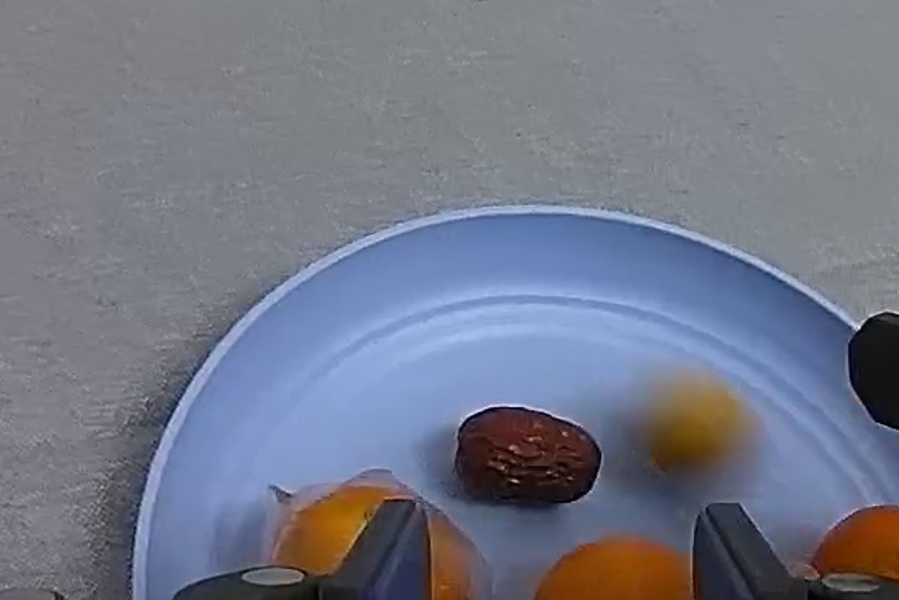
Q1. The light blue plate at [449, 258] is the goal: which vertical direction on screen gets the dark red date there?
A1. up

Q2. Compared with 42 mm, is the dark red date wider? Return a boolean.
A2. false

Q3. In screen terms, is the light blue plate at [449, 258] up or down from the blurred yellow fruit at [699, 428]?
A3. up

